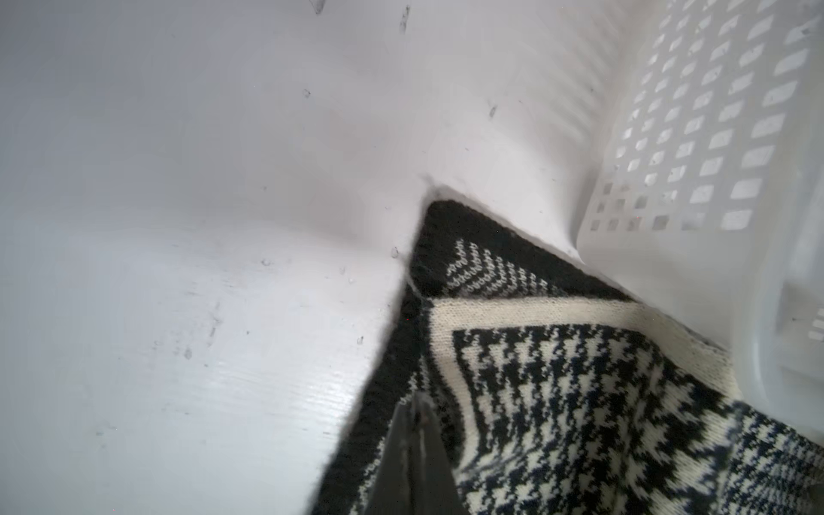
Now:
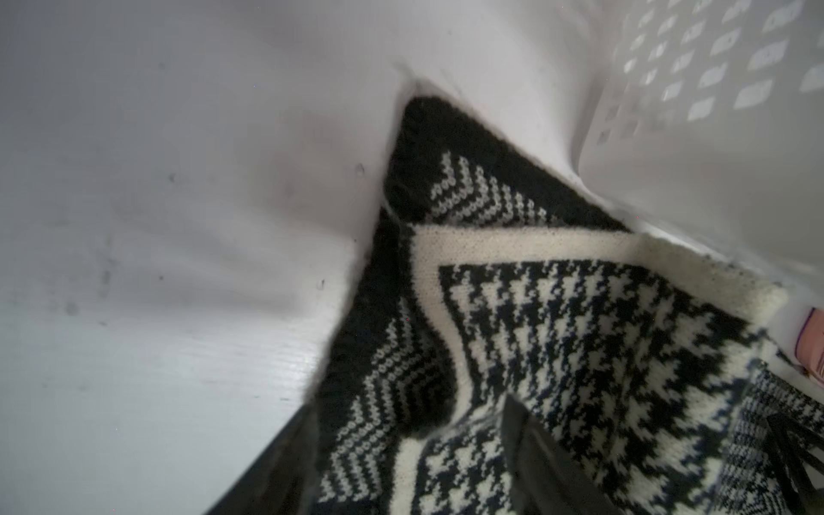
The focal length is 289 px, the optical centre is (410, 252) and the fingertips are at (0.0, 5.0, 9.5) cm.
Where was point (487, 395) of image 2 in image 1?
[492, 444]
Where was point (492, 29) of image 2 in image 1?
[499, 144]
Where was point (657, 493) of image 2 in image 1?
out of view
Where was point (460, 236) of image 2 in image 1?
[470, 306]
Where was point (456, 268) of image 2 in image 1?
[467, 332]
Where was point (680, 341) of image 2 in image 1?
[668, 407]
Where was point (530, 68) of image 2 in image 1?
[532, 169]
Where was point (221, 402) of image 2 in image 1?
[279, 431]
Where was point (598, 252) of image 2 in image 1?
[596, 317]
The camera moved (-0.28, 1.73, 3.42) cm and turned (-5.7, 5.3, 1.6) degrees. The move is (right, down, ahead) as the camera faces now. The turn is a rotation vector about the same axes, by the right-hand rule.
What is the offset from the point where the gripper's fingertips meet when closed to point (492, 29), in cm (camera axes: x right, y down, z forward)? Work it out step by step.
Match in image 1: (499, 144)
Lens distortion: small
Without the rotation = (499, 144) rotated by (5.7, -5.3, -1.6) degrees = (470, 111)
Shift in y = 111 − 29 = 82 px
Pixels from centre = 111 − 252 = -141 px
Depth = (focal length × move down − pixels from centre × move ahead) / shift = (289 × 1.73 − (-141) × 3.42) / 82 = (499.97 − (-482.22)) / 82 = 982.19 / 82 = 12.0 cm
Right of the camera ≈ 3.4 cm
Down from the camera ≈ -8.7 cm
From the fingertips = (right, down, depth) − fingertips = (3.4, -8.7, 12.0) − (0.0, 5.0, 9.5) = (3.4, -13.7, 2.5) cm
If I closed now, would that point be between the fingertips? no
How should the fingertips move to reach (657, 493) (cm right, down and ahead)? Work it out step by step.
Match in image 1: out of view, so can't triangulate
Depth ≈ 13.7 cm
Right of the camera ≈ 11.8 cm
Down from the camera ≈ 10.7 cm
From the fingertips = (right, down, depth) − fingertips = (11.8, 10.7, 13.7) − (0.0, 5.0, 9.5) = (11.8, 5.7, 4.2) cm
If I closed now, would that point be between the fingertips? no
